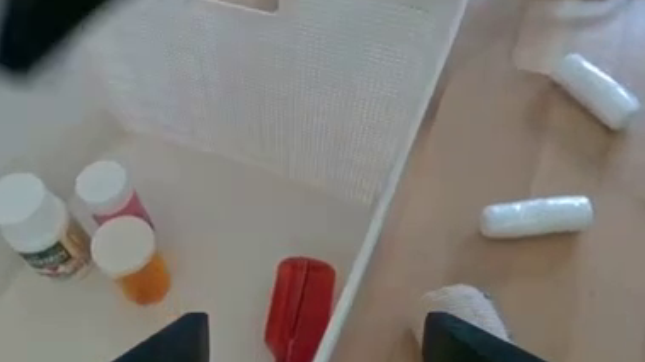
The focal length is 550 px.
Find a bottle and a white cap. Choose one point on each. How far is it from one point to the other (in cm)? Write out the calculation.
Bottle: at (46, 237), depth ~ 39.9 cm
White cap: at (121, 248), depth ~ 39.4 cm
Offset across the image ~ 5.6 cm
Depth offset = 39.9 - 39.4 = 0.5 cm
Straight-line distance = sqrt(offset across the image**2 + depth offset**2) = sqrt(5.6**2 + 0.5**2) = 5.6 cm
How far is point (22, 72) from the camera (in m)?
0.186
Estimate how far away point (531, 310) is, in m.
0.412
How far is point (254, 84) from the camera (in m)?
0.401
